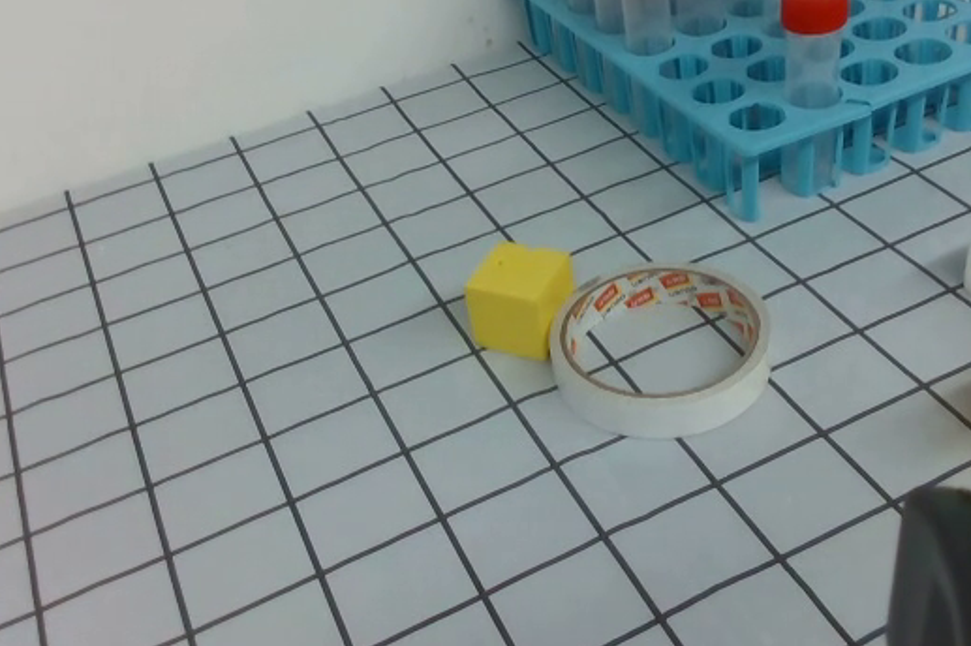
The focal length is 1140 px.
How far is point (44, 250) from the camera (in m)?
0.60
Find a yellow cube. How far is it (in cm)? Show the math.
Pixel: (519, 286)
Opposite edges: (506, 352), (527, 247)
Size in pixels = √((527 - 506)² + (352 - 247)²) = 107 px
Actual size ≈ 4.7 cm
Distance from the camera = focal length · actual size / size in pixels = 1140 · 4.7 / 107 = 50.1 cm
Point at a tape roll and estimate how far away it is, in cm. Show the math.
Pixel: (690, 412)
Opposite edges: (551, 350), (765, 350)
Size in pixels = 765 - 551 = 214 px
Actual size ≈ 8.7 cm
Distance from the camera = focal length · actual size / size in pixels = 1140 · 8.7 / 214 = 46.3 cm
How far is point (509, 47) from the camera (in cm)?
74.8
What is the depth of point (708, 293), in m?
0.51
